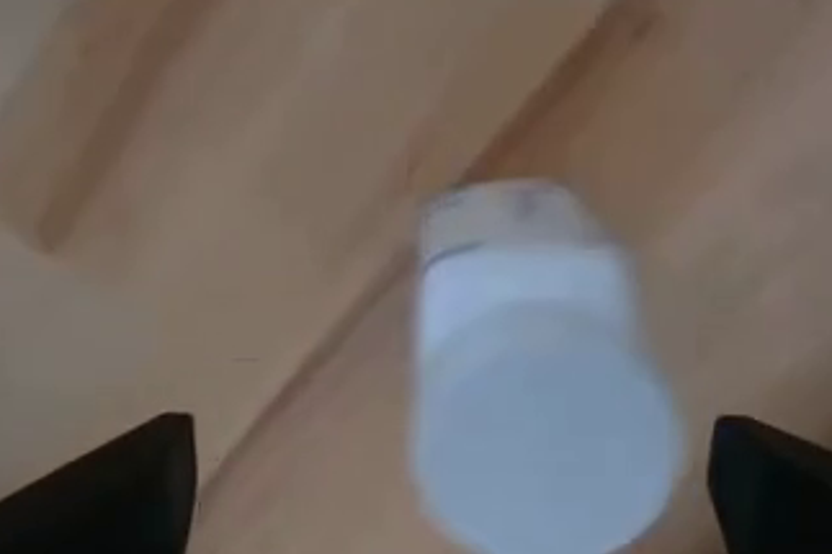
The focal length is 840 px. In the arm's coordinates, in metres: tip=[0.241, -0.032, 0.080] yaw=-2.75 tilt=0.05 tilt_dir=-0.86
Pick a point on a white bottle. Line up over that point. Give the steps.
White bottle: pixel (547, 421)
Spot straight below the gripper: (461, 424)
Offset right in the picture: about 0.013 m
Offset up in the picture: about 0.000 m
Picture right, in the arm's axes = (cos(yaw), sin(yaw)) = (cos(-2.75), sin(-2.75)) = (-0.924, -0.382)
Picture up, in the arm's axes = (-sin(yaw), cos(yaw)) = (0.382, -0.924)
Move = offset right * picture right + offset up * picture up = 0.013 * (-0.924, -0.382) + 0.000 * (0.382, -0.924) = (-0.012, -0.005) m
Target = tip + move = (0.241, -0.032) + (-0.012, -0.005) = (0.229, -0.037) m
Distance to move = sqrt((-0.012)^2 + (-0.005)^2) = 0.013 m
Lined up before moving (within 0.02 m)? 0.013 < 0.02, so yes
